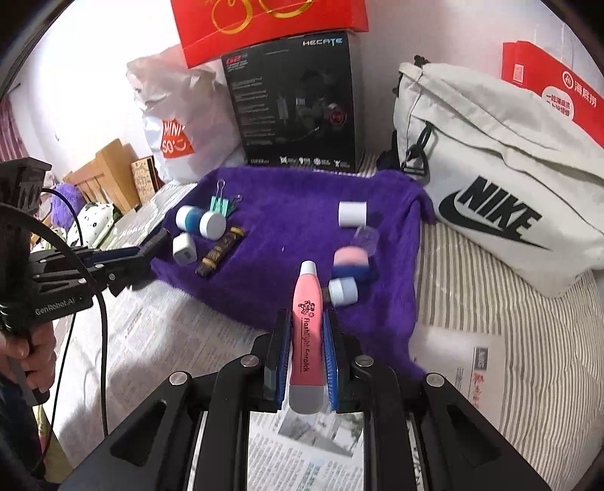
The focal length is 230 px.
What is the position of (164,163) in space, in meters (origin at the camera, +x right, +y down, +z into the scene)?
(-0.292, -0.192, 0.384)

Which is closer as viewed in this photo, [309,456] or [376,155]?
[309,456]

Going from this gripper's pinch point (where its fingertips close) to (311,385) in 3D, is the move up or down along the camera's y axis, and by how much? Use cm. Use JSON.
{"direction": "down", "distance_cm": 2.2}

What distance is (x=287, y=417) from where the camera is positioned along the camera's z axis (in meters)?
0.15

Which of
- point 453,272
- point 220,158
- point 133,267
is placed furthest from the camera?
point 220,158

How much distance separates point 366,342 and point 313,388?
2.70 inches

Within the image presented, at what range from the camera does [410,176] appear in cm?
25.3

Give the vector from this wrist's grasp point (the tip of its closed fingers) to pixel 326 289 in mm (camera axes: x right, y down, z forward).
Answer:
(16, -8, 71)

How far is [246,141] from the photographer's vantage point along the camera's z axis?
37.9 cm

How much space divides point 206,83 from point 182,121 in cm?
9.7

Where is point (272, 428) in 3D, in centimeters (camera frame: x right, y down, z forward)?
(-2.6, 13.3, 14.3)

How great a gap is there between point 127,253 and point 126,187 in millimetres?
798

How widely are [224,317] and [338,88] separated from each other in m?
0.32

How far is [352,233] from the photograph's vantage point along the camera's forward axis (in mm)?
261

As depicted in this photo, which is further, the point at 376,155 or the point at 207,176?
the point at 376,155

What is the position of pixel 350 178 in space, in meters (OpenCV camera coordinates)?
(0.057, -0.102, 0.286)

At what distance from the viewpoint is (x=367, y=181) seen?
0.28 metres

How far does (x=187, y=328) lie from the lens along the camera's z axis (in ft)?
0.70

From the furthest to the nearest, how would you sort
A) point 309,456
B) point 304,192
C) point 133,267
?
1. point 304,192
2. point 133,267
3. point 309,456

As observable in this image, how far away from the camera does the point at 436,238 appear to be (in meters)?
0.25

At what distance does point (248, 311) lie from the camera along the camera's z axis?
18.5cm

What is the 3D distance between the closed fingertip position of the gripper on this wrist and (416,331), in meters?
0.11

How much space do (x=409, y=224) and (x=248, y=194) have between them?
242 millimetres

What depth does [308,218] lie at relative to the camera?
29.1 centimetres

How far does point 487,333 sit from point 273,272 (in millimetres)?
227

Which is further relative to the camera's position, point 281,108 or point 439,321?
point 281,108

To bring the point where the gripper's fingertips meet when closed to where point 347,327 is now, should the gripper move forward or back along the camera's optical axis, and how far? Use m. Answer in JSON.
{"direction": "forward", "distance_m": 0.060}
